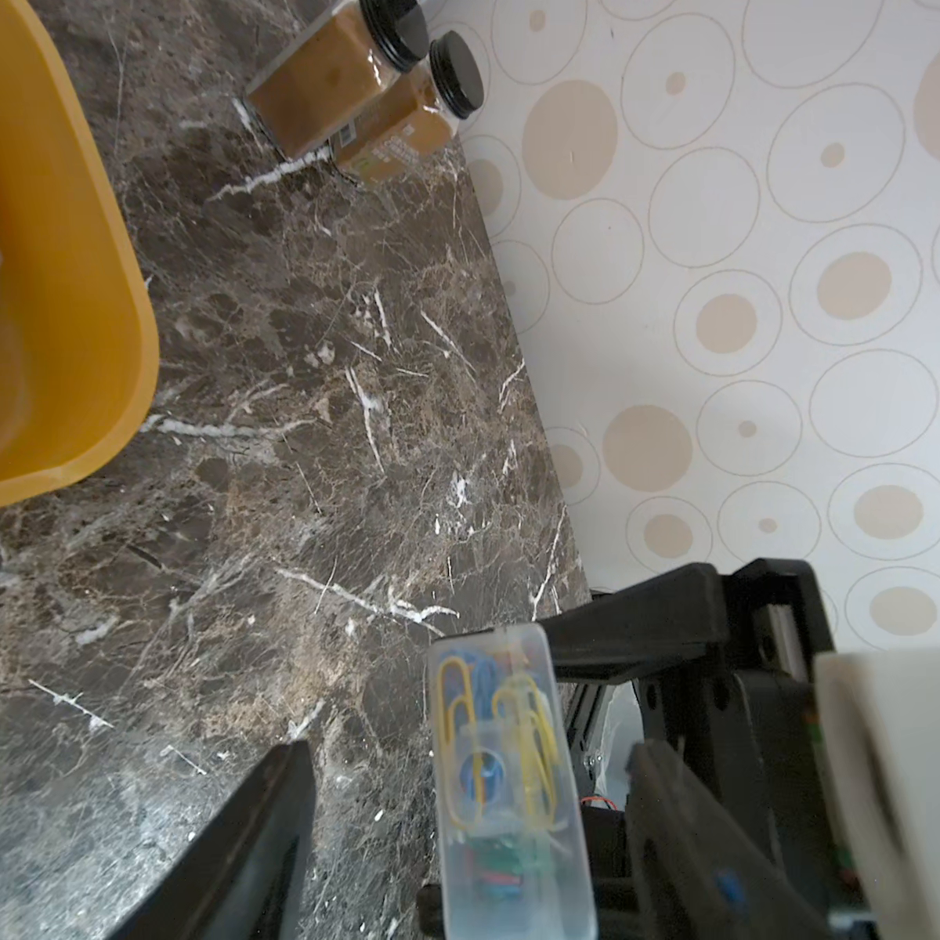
Operator: How much do the fingers need to go left or right to get in line with the yellow tub seen at column 48, row 344 in cm? Return JSON. Positive means right.
Robot: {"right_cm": -15.2}
Operator: How far should I advance the hand so its fingertips are level with the yellow tub seen at column 48, row 344 in cm? Return JSON.
Robot: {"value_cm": 12.8}
Operator: Does pointing the jaws straight at the yellow tub seen at column 48, row 344 require an upward or a downward shift in the gripper camera image? Return JSON.
Robot: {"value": "up"}
